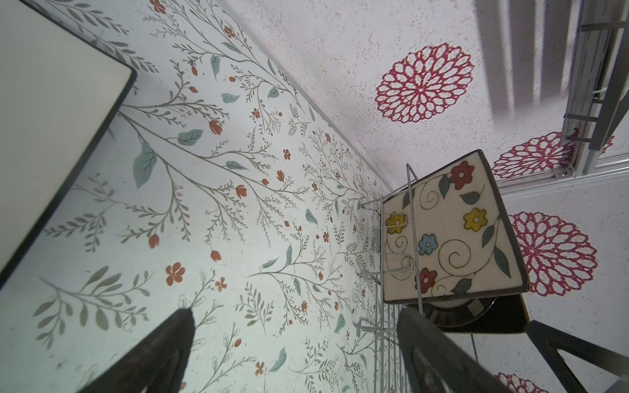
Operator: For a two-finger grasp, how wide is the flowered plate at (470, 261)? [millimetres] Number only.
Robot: 205
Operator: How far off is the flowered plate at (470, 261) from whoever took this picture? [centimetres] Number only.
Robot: 30.4
